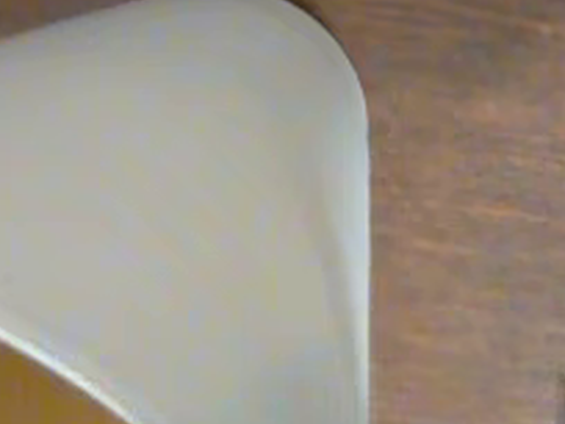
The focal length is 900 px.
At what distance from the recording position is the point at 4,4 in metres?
0.232

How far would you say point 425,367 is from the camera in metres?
0.244

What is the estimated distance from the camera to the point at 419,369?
0.244m

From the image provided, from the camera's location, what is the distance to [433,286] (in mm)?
235

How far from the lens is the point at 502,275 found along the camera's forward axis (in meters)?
0.230

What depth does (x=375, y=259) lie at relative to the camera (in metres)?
0.235

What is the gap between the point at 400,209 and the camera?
0.753 feet

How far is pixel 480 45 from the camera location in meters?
0.211

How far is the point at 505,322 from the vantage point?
0.769 ft

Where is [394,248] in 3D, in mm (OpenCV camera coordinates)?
(29, 9, 233)
